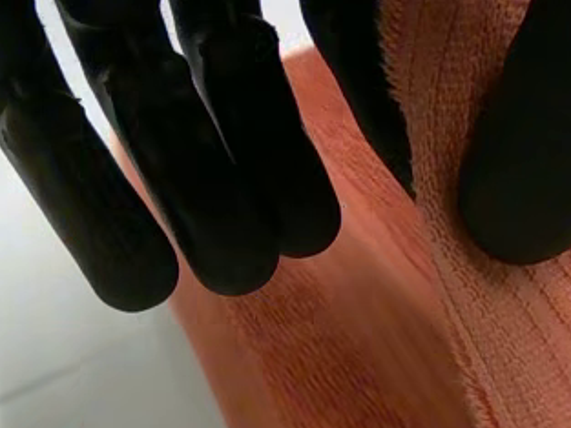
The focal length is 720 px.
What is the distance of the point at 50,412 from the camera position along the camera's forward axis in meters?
0.215

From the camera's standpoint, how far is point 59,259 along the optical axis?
0.261 meters

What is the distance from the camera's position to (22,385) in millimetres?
225

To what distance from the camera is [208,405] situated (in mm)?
203

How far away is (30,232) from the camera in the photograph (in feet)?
0.905

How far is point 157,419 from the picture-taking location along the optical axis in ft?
0.669

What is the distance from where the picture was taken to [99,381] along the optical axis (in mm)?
218

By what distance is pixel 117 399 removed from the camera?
212 millimetres

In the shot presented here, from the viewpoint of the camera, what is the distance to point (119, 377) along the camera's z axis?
0.714ft
